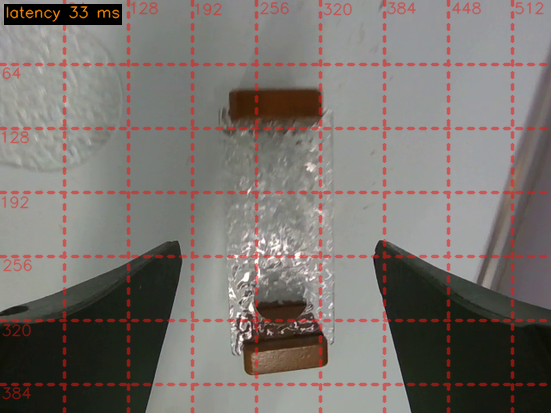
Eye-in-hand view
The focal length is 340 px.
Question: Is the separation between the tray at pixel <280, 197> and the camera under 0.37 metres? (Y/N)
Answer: Y.

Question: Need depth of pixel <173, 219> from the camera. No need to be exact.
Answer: Pixel <173, 219> is at a depth of 0.28 metres.

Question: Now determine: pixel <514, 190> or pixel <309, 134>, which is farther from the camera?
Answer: Of the pair pixel <514, 190> and pixel <309, 134>, the one farther out is pixel <514, 190>.

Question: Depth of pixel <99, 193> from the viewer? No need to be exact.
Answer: The depth at pixel <99, 193> is 0.27 metres.

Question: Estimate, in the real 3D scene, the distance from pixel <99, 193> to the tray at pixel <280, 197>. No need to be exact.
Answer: Pixel <99, 193> and the tray at pixel <280, 197> sit about 0.15 metres from each other.

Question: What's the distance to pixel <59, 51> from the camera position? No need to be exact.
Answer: In this image, the depth of pixel <59, 51> is roughly 0.25 metres.

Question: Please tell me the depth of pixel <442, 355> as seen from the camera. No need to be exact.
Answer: The depth of pixel <442, 355> is 0.09 metres.

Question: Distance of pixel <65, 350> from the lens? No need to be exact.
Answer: Pixel <65, 350> appears at a camera distance of 0.07 metres.

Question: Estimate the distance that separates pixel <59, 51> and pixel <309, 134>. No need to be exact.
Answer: Straight-line distance, pixel <59, 51> to pixel <309, 134>: 0.20 metres.

